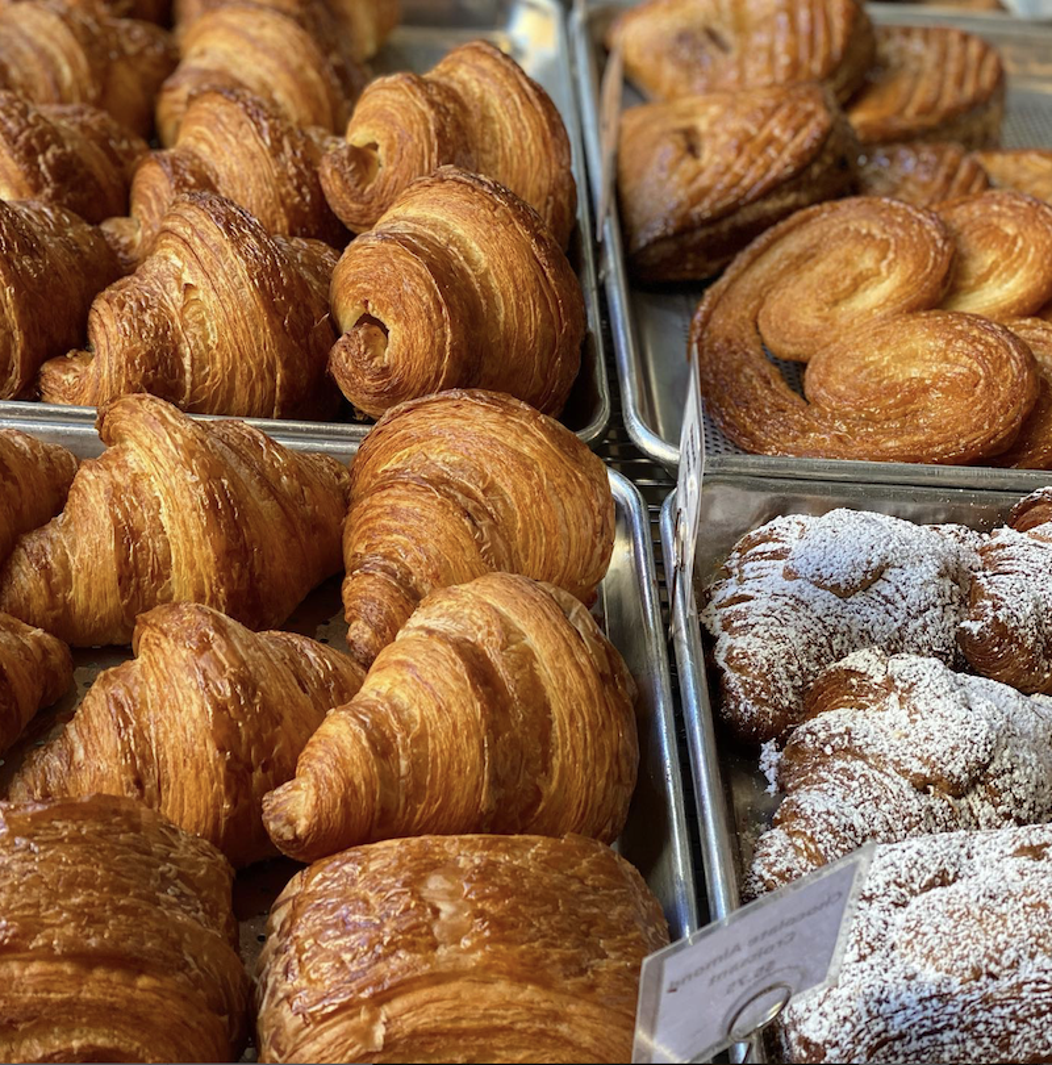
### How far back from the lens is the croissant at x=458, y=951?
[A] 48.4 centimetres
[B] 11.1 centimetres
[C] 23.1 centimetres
[A]

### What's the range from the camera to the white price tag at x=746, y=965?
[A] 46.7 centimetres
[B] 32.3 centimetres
[A]

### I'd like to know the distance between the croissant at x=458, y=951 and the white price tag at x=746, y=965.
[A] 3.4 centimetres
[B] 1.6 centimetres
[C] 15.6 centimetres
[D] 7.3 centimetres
[D]

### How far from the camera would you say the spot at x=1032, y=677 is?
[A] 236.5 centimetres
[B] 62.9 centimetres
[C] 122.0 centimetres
[B]

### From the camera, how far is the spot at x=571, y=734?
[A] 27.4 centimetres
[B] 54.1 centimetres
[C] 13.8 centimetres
[B]

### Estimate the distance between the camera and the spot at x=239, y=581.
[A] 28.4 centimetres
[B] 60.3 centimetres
[B]

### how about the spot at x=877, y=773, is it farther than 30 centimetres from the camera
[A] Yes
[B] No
[A]

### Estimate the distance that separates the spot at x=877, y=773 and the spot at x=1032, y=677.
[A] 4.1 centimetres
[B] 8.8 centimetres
[B]

